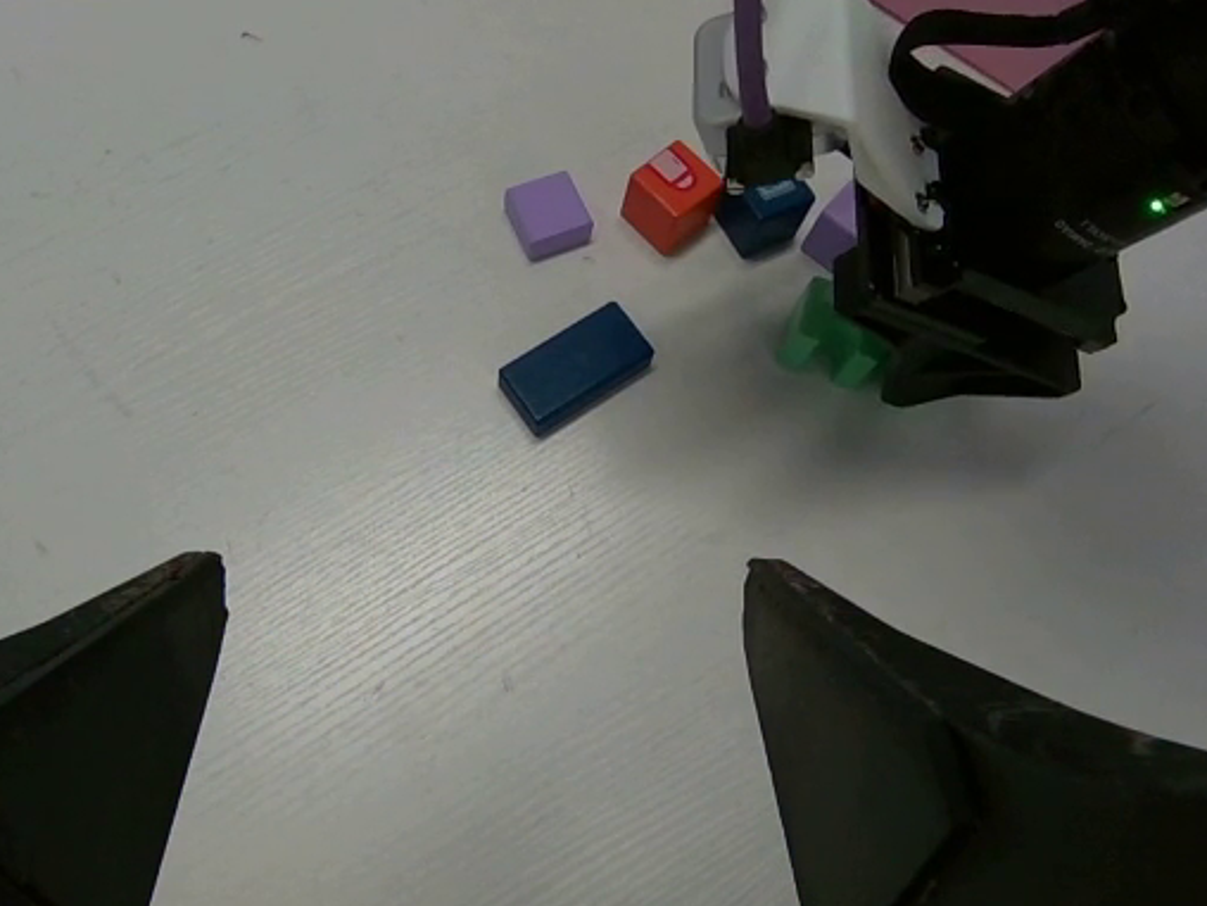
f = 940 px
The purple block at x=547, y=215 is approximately 0.03 m in width.
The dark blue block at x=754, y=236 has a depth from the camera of 0.40 m.
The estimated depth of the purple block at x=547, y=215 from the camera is 0.41 m.
